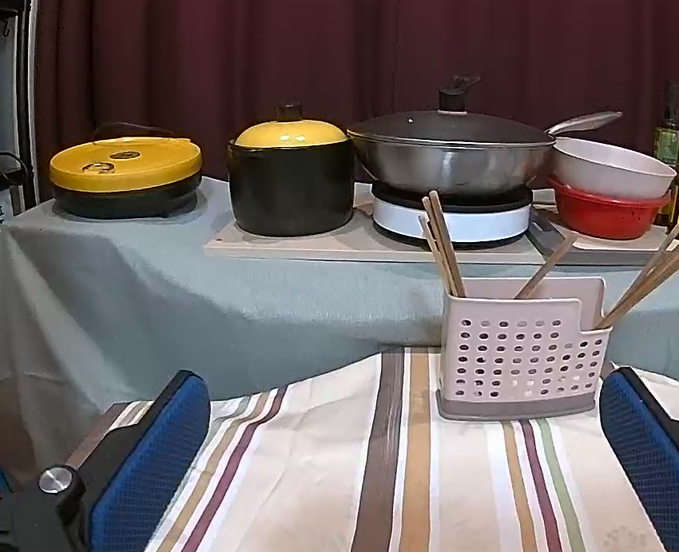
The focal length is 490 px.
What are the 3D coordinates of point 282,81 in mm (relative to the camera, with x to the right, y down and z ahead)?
(-144, -455, 1092)

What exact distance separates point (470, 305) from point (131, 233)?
0.54 meters

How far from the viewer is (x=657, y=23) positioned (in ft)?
2.84

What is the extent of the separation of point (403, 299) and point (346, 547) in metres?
0.37

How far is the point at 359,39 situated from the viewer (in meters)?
1.06

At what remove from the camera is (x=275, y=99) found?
1.11 meters

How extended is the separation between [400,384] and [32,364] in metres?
0.63

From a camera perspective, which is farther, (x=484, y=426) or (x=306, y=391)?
(x=306, y=391)

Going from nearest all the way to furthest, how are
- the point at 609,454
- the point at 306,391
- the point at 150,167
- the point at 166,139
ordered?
the point at 609,454 → the point at 306,391 → the point at 150,167 → the point at 166,139

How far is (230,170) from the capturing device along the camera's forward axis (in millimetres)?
791

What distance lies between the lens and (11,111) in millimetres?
929

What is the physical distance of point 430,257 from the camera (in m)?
0.71

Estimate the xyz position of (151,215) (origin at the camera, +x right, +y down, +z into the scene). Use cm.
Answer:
(-32.4, -9.8, 79.3)

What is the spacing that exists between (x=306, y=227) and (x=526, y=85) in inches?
25.31

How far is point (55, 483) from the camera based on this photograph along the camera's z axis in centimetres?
7.3

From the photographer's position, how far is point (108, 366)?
29.62 inches

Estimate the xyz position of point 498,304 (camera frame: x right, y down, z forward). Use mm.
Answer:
(157, 30, 470)

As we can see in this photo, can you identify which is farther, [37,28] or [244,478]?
[37,28]

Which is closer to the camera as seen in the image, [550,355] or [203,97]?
[550,355]

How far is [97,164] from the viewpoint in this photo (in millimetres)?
772

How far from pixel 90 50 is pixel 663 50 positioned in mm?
1429

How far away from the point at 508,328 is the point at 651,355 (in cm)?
31.6

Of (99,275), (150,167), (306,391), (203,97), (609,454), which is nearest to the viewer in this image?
(609,454)
